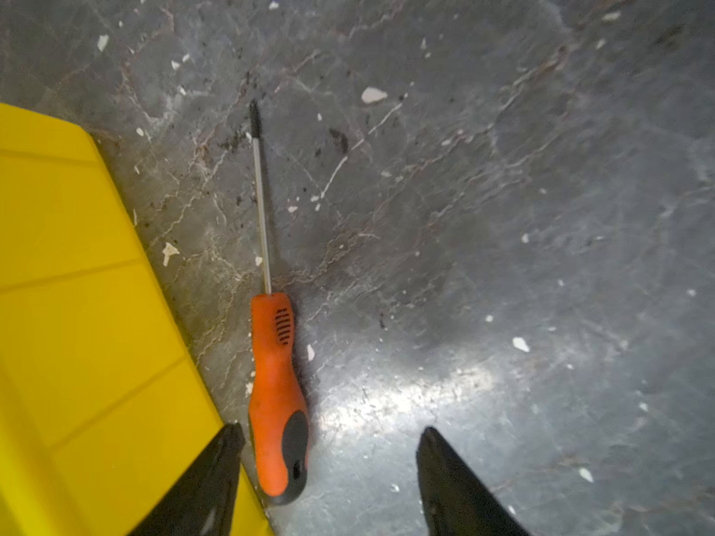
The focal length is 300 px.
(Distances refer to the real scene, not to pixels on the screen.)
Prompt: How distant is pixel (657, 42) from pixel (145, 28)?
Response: 18.4 cm

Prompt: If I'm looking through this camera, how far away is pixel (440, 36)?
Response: 10.6 cm

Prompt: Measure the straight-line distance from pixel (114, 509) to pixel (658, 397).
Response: 19.4 cm

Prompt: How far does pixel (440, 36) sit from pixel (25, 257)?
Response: 15.6 cm

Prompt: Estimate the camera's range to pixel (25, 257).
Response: 9.1 cm

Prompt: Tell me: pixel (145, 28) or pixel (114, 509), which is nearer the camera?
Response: pixel (114, 509)

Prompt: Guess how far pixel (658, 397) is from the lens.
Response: 11.8 cm

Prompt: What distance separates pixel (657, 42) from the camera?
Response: 9.9 cm

